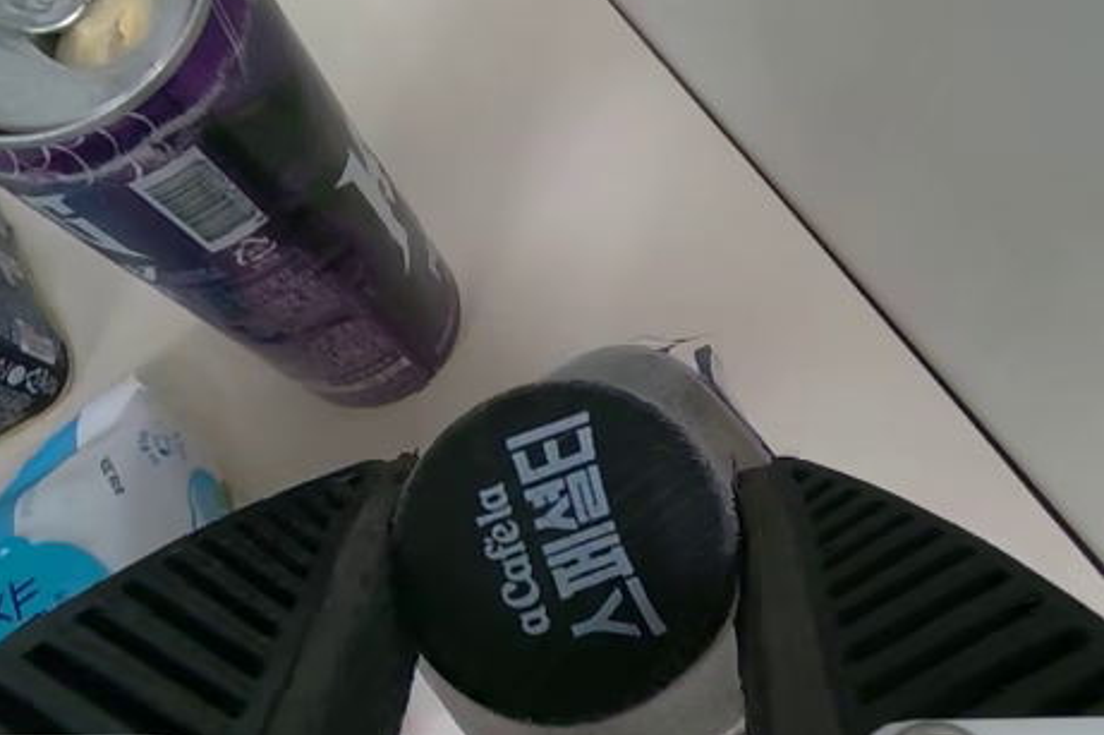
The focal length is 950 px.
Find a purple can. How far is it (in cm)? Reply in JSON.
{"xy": [85, 37], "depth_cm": 14.1}
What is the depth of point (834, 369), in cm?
27.9
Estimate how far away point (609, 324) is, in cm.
28.4
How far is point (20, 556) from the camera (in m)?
0.224
